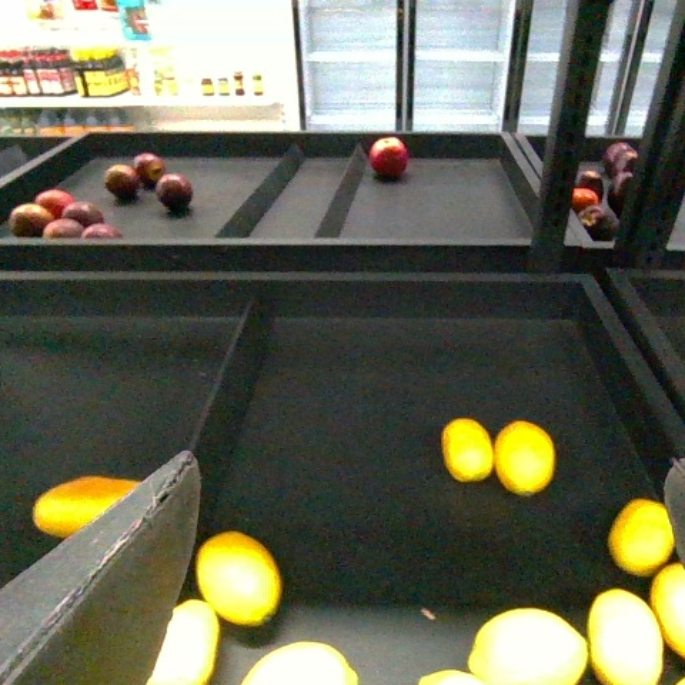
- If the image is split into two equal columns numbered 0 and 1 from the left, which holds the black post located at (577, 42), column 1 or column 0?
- column 1
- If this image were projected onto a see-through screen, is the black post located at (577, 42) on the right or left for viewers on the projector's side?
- right
